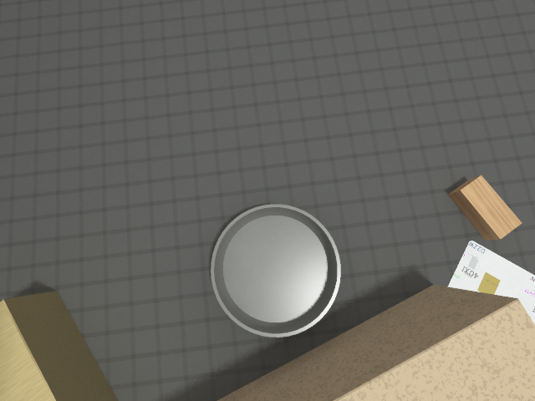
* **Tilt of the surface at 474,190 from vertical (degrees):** 90
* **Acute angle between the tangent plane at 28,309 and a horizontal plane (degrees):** 90
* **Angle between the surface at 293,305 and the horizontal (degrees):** 0
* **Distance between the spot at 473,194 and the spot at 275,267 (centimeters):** 19.5
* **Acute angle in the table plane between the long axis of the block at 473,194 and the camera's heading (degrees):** 30
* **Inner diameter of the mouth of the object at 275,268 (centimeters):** 10.8
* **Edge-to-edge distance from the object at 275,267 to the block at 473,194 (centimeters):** 12.8
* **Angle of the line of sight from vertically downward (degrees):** 11
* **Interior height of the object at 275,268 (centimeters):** 2.2
